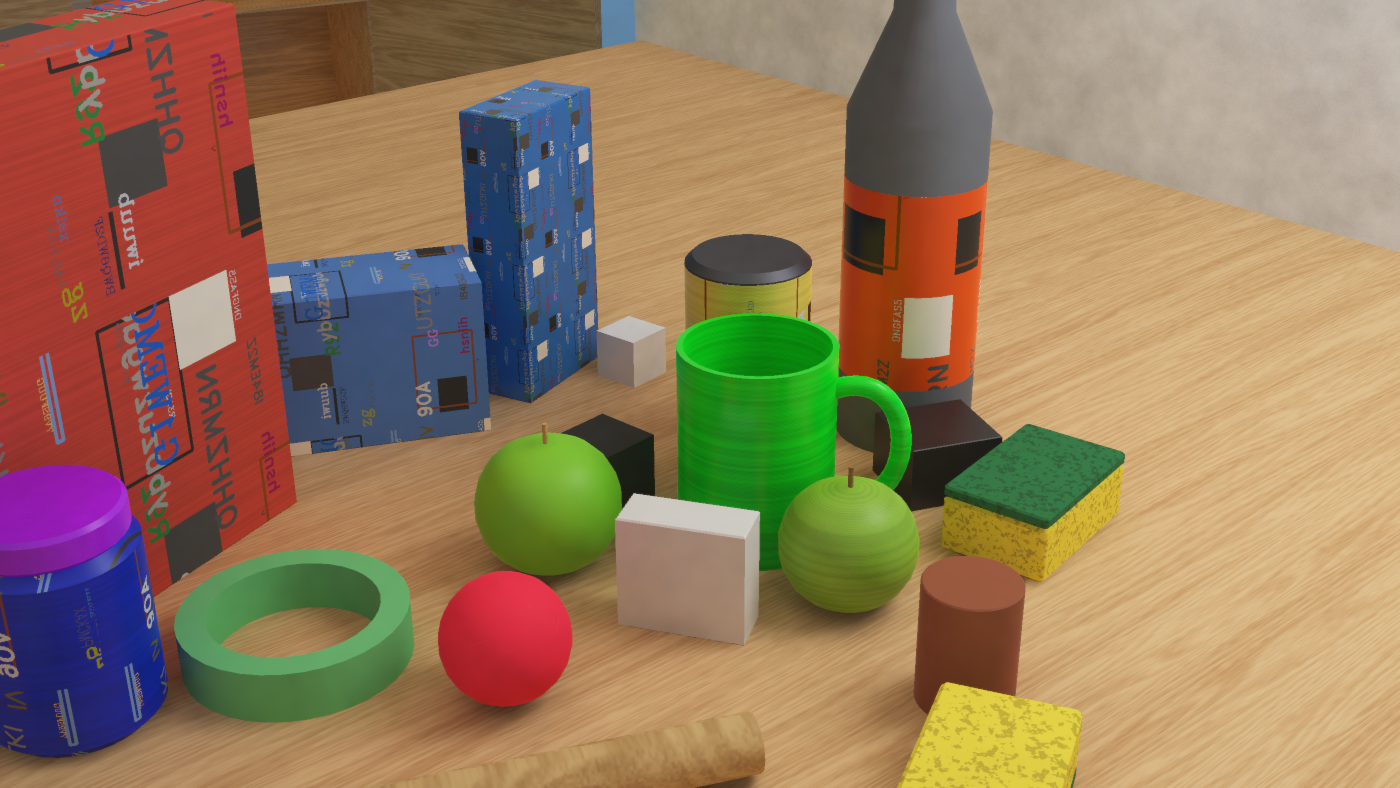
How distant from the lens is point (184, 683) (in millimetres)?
715

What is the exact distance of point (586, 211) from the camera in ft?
3.215

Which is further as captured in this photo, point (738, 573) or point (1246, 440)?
point (1246, 440)

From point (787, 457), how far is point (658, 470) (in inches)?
5.31

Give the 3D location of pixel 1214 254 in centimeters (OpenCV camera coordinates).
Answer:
(37.2, -10.1, 118.8)

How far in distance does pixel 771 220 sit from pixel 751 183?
3.59 inches

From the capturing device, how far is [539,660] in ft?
2.213

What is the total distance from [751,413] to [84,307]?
0.975ft

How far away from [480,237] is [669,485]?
0.186 meters

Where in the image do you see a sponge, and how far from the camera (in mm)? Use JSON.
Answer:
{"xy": [1032, 500], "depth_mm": 787}

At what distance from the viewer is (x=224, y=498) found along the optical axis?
810 millimetres

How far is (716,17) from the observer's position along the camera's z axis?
66.39 inches

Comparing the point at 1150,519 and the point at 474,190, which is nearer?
the point at 1150,519

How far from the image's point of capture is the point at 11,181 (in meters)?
0.658

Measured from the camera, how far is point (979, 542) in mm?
799

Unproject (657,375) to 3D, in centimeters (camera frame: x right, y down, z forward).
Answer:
(-2.6, -1.1, 100.2)

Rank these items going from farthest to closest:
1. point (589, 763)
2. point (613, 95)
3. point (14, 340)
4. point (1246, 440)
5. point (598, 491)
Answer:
point (613, 95)
point (1246, 440)
point (598, 491)
point (14, 340)
point (589, 763)

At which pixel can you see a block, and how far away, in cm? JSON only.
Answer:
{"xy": [631, 351], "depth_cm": 97.8}

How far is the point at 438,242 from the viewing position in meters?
1.218
